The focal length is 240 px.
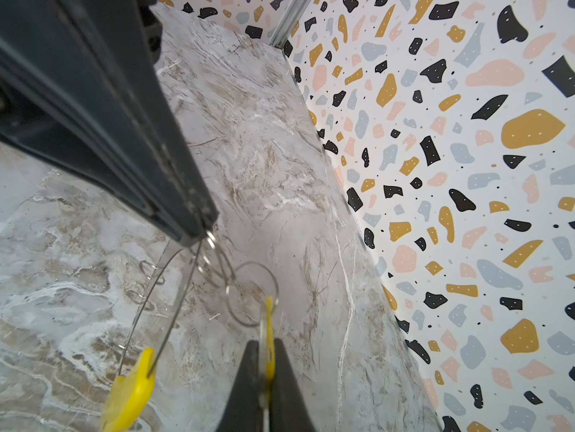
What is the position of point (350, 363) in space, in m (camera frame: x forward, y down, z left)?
(0.444, 0.243, -0.109)

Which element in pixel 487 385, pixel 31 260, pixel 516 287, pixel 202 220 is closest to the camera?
pixel 202 220

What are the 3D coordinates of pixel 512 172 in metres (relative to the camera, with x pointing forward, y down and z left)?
(0.445, -0.068, -0.374)

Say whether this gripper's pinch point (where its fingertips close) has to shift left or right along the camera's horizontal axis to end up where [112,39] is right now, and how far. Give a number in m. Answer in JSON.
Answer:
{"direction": "left", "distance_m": 0.026}

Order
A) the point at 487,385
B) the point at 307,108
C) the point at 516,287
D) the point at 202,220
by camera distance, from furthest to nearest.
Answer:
the point at 307,108 → the point at 487,385 → the point at 516,287 → the point at 202,220

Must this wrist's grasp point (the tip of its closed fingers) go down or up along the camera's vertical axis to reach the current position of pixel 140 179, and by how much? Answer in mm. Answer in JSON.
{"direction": "up", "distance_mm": 57}

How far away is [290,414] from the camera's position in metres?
0.06

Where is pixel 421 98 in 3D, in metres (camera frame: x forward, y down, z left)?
(0.524, -0.227, -0.272)

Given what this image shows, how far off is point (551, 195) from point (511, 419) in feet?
1.22

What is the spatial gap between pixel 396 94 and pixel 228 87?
373mm

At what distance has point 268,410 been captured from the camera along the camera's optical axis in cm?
7.3

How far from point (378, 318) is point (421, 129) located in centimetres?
38.1

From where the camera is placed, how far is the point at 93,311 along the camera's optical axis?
24.9cm

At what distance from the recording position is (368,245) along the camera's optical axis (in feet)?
2.10

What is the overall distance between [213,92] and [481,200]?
552mm

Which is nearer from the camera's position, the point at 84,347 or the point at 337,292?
the point at 84,347

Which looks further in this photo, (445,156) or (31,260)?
(445,156)

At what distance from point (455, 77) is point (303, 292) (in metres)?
0.47

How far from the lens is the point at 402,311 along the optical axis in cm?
59.4

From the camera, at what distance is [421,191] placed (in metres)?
0.54

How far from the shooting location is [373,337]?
0.51 m

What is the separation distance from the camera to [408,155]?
0.56m

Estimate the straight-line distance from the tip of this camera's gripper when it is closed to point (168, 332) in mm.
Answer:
244

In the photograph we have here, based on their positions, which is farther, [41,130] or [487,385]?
[487,385]

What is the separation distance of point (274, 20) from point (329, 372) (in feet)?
2.81

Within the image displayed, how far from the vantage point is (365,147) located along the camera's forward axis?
2.033ft

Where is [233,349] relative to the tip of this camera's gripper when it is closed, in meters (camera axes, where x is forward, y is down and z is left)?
(0.233, 0.121, 0.065)
